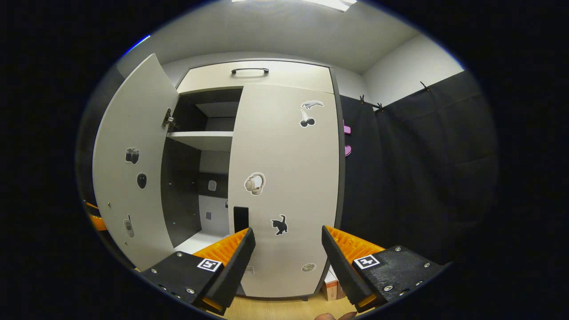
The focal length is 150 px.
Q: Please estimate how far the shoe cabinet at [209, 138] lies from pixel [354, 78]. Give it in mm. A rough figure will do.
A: about 1539 millimeters
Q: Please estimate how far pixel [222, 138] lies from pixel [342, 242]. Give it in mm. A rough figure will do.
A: about 408 millimeters
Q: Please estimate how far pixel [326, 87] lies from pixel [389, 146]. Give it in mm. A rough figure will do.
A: about 712 millimeters
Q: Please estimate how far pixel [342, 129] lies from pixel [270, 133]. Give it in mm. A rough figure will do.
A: about 167 millimeters
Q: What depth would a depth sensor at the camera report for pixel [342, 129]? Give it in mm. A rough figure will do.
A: about 303 millimeters
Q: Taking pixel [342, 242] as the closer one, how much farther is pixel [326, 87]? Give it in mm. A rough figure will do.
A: about 209 millimeters
